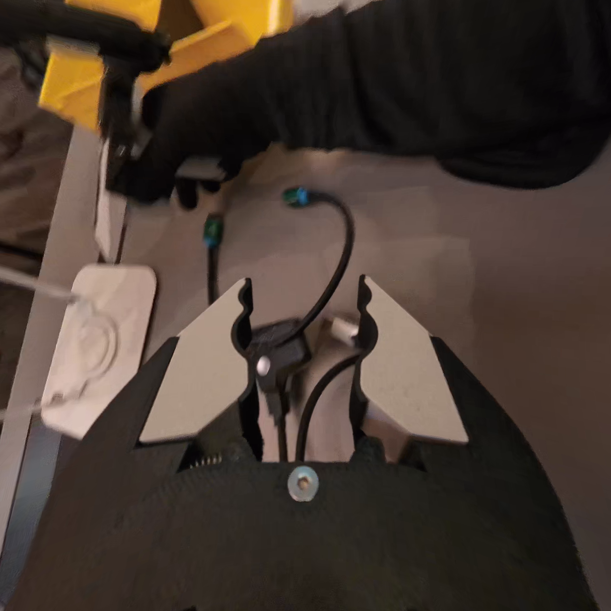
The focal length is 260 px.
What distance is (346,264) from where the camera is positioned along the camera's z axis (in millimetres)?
233

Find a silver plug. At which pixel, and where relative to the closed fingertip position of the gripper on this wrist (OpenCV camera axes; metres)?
(342, 329), offset (0.033, 0.037, 0.082)

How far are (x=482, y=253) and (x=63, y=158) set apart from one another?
2608 mm

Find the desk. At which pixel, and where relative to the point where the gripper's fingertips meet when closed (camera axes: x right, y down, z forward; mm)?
(495,297), offset (157, 9, 59)

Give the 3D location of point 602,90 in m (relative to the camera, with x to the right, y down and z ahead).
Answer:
(0.195, -0.141, 0.168)

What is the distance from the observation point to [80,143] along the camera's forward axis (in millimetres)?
457

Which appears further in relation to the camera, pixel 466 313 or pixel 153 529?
pixel 466 313

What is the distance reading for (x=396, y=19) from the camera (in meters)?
0.172

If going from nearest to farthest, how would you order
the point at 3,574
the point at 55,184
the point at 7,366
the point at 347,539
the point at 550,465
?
the point at 347,539 → the point at 550,465 → the point at 3,574 → the point at 7,366 → the point at 55,184

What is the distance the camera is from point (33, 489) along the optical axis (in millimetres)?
342

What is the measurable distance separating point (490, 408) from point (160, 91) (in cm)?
30.7

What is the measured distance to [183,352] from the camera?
0.276 ft

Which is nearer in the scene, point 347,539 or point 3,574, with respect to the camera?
point 347,539

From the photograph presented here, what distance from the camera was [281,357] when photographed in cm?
21.9

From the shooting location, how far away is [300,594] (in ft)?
0.122

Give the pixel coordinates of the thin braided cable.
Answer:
[344,262]

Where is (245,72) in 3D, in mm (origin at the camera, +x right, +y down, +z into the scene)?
(-46, -180, 198)

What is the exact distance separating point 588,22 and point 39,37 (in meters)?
0.343

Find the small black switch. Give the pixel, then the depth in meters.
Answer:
(281, 347), 0.220 meters

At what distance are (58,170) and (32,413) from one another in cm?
222.4

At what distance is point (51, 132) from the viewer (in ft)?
6.270
